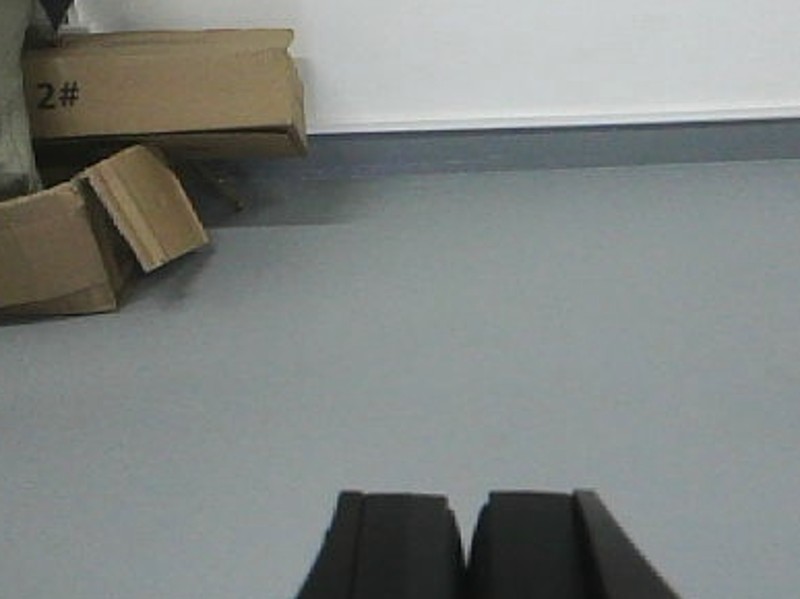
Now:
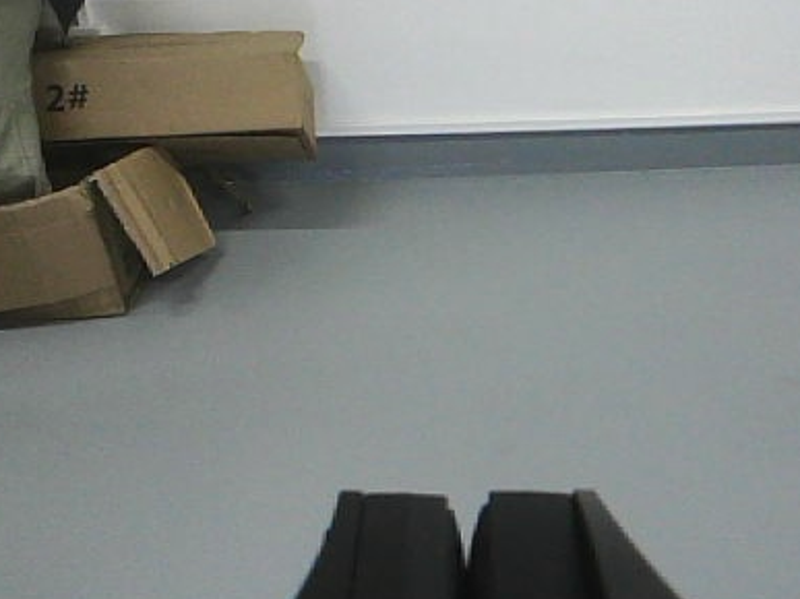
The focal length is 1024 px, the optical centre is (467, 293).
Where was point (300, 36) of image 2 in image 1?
[290, 33]
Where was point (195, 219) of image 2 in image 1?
[187, 216]
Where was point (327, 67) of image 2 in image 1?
[317, 64]
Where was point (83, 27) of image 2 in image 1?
[73, 25]
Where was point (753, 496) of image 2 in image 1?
[740, 487]
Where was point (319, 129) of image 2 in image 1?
[310, 125]
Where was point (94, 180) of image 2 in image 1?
[85, 177]
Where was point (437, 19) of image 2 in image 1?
[426, 16]
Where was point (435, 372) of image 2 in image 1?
[426, 367]
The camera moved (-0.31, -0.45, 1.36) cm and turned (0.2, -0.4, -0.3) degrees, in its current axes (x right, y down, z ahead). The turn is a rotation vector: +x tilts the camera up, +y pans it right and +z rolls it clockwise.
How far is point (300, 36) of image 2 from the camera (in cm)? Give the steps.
Match in image 1: (290, 33)
Lens distortion: small
With the camera's turn undone = (290, 33) rotated by (-0.2, 0.4, 0.3) degrees = (299, 36)
Parallax in x = 299 − 300 = -1 px, too small to triangulate
Depth by eye ≈ 209.1 cm
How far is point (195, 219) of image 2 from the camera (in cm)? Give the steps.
Match in image 1: (187, 216)
Lens distortion: small
With the camera's turn undone = (187, 216) rotated by (-0.2, 0.4, 0.3) degrees = (195, 218)
Parallax in y = 218 − 219 = -1 px, too small to triangulate
Depth by eye ≈ 200.8 cm
